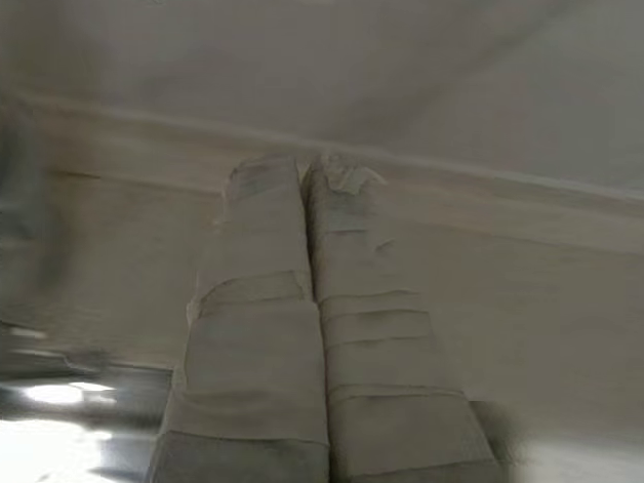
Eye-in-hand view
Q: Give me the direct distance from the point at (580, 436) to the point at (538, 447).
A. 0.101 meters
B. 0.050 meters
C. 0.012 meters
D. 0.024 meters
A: D. 0.024 meters
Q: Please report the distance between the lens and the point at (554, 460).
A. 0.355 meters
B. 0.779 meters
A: A. 0.355 meters
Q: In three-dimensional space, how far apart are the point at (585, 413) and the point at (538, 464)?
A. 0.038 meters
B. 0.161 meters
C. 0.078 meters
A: A. 0.038 meters
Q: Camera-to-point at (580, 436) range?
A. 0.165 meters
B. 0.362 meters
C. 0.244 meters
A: B. 0.362 meters
